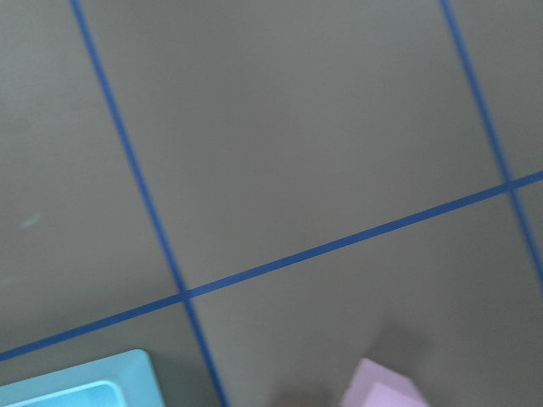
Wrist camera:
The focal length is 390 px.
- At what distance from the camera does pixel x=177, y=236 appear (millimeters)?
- 433 millimeters
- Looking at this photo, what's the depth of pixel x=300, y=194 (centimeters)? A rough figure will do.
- 43 centimeters
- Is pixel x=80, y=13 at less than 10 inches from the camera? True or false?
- False
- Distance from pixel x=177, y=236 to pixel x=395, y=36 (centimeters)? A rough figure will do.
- 32 centimeters
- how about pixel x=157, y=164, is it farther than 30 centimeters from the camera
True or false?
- True
